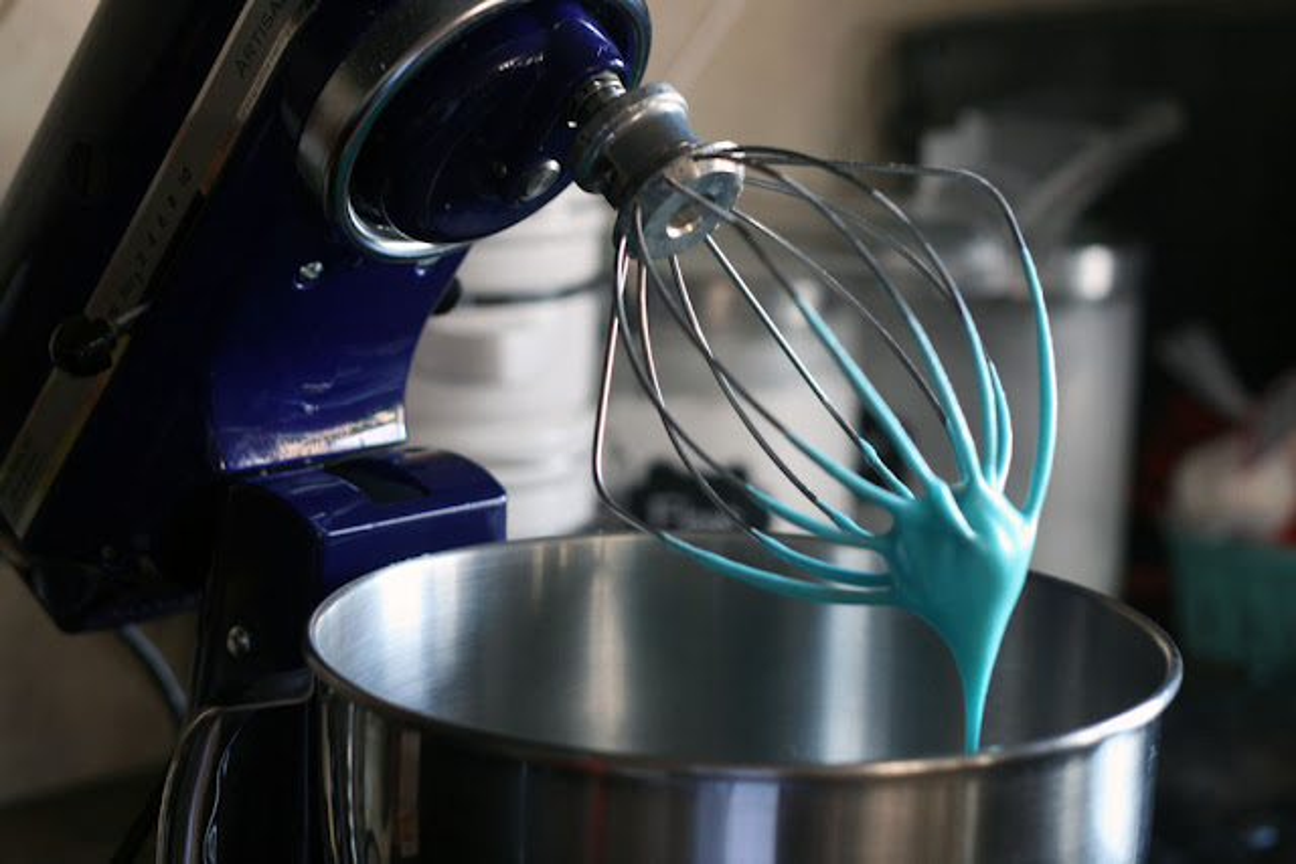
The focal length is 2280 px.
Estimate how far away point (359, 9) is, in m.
0.612
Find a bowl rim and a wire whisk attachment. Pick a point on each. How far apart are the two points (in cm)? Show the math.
Bowl rim: pixel (742, 769), depth ≈ 51.7 cm
Wire whisk attachment: pixel (835, 359), depth ≈ 58.2 cm
Gap in the image plane ≈ 9.9 cm
Depth gap = 58.2 - 51.7 = 6.5 cm
Distance = sqrt(gap in the image plane^2 + depth gap^2) = sqrt(9.9^2 + 6.5^2) = 11.8 cm
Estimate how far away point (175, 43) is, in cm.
65.5
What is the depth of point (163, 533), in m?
0.707
